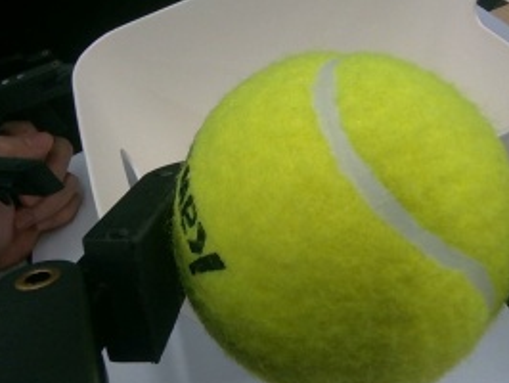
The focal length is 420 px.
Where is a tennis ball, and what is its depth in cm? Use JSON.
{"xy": [347, 221], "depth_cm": 6.0}
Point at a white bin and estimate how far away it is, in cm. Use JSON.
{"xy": [157, 69], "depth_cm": 26.5}
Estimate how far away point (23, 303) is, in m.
0.06
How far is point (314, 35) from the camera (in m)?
0.30
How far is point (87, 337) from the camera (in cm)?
5.8
